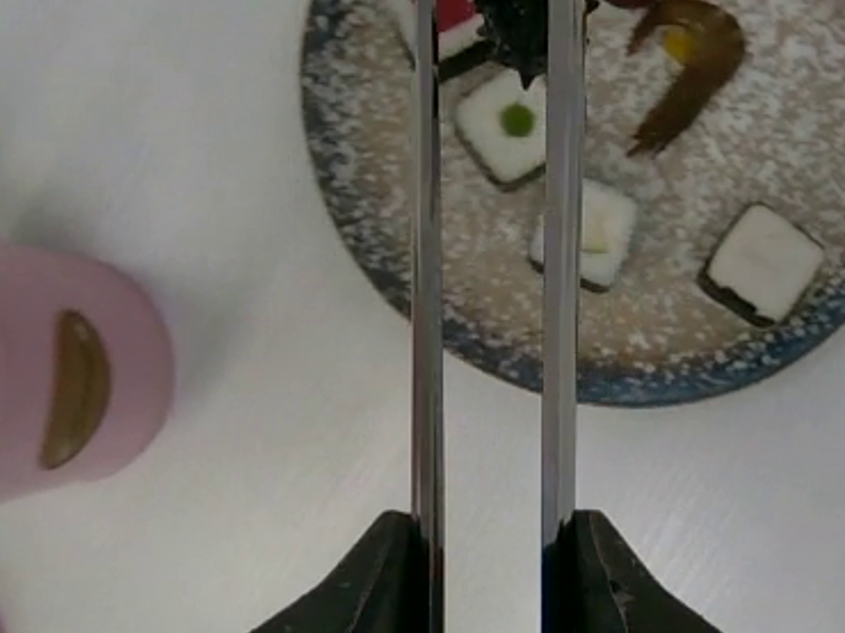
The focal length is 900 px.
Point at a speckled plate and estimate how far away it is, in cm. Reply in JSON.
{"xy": [830, 129], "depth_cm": 38.7}
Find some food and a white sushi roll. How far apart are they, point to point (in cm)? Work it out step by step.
Food: pixel (763, 261), depth ≈ 36.7 cm
White sushi roll: pixel (501, 117), depth ≈ 36.7 cm
Offset in the image plane ≈ 12.3 cm
Depth offset = 36.7 - 36.7 = 0.0 cm
Total distance = √(offset in the image plane² + depth offset²) = √(12.3² + 0.0²) = 12.3 cm
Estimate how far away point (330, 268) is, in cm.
40.0
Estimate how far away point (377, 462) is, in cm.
40.4
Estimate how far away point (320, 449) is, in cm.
40.4
